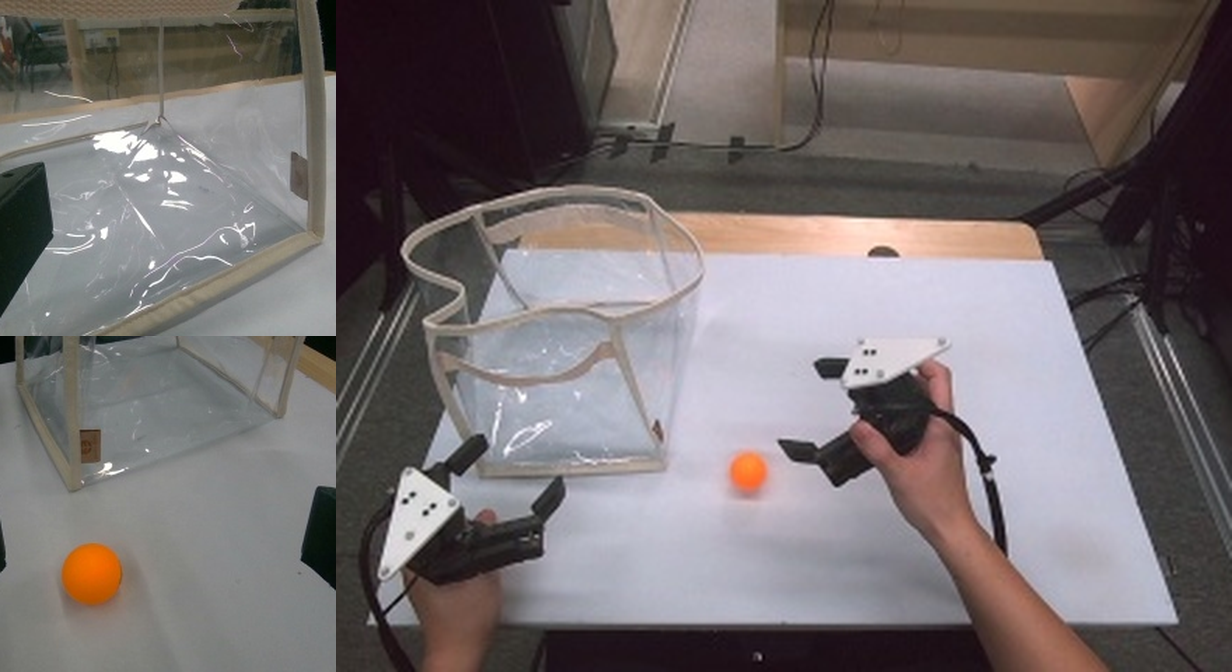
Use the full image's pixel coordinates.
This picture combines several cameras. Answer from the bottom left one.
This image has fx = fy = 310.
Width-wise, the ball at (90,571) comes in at 39 mm.
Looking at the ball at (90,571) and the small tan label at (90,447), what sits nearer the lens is the ball.
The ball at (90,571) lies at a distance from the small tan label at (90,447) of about 112 mm.
